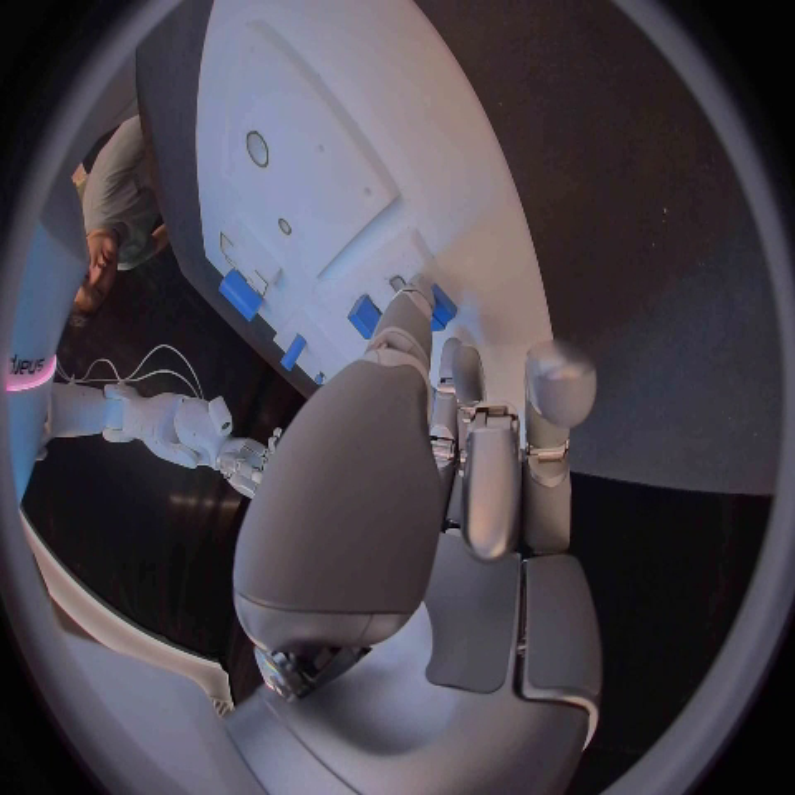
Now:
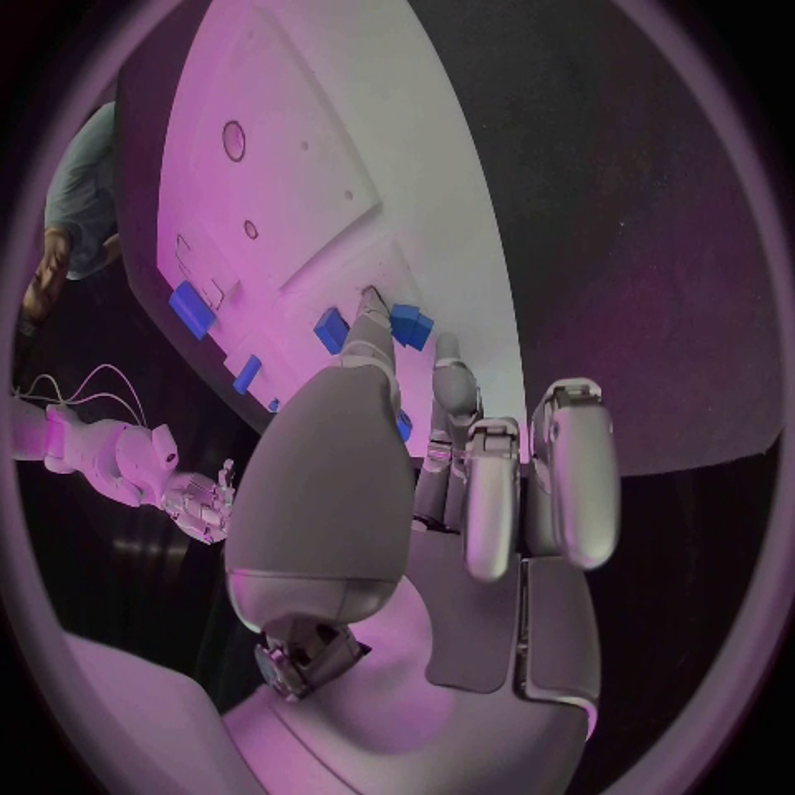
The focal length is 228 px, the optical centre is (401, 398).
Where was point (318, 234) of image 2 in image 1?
[344, 229]
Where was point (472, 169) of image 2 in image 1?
[489, 154]
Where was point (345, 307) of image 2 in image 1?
[376, 294]
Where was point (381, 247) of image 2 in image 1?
[405, 239]
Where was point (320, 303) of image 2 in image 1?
[353, 290]
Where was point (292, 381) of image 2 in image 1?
[335, 358]
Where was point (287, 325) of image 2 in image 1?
[327, 308]
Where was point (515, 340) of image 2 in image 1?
[548, 332]
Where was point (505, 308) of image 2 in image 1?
[535, 299]
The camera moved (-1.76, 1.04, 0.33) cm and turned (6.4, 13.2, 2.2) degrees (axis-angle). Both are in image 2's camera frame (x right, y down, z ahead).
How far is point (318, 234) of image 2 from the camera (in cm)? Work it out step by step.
Match in image 1: (344, 229)
Lens distortion: too large to triangulate
Depth by eye ≈ 12.0 cm
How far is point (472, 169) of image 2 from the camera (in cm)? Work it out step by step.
Match in image 1: (489, 154)
Lens distortion: too large to triangulate
Depth by eye ≈ 8.4 cm
